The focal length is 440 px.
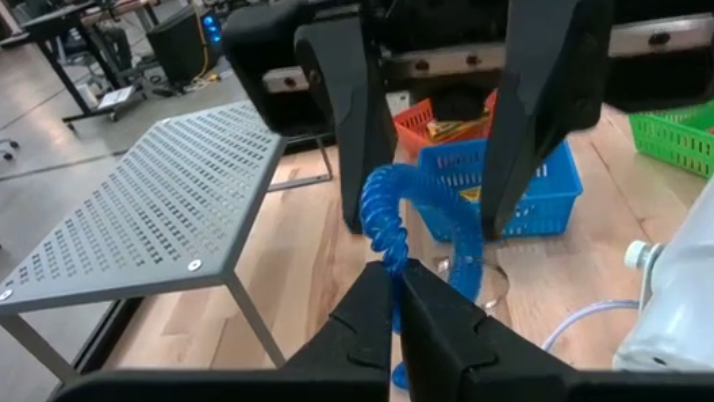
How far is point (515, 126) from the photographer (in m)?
0.125

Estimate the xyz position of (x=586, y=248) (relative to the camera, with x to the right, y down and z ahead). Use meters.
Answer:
(0.209, 0.043, 0.398)

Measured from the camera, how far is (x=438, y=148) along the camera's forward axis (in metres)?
0.497

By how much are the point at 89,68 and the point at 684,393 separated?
510.7 cm

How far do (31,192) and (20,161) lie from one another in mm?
859

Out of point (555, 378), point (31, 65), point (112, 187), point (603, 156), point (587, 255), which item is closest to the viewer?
point (555, 378)

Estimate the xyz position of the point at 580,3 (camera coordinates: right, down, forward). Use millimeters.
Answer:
(65, -58, 127)

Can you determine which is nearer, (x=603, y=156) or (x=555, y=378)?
(x=555, y=378)

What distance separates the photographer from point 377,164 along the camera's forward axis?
0.508 feet

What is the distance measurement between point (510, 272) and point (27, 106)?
5.997 metres

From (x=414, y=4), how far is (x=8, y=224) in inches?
139.22

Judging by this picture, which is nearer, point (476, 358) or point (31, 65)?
point (476, 358)

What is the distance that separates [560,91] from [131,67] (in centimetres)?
482.1

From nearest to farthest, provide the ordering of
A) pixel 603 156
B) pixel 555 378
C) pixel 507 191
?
pixel 555 378
pixel 507 191
pixel 603 156

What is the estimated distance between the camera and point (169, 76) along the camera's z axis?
3.948 meters

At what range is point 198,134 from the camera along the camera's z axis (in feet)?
1.661

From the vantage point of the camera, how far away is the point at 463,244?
13.4 cm

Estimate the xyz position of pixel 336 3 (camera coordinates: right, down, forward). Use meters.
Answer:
(-0.008, -0.077, 0.169)

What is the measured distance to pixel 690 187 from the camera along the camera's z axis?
422 mm

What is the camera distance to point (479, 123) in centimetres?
52.3

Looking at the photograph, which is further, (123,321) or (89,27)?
(89,27)

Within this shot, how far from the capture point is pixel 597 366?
31.2 cm

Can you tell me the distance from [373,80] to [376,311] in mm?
105
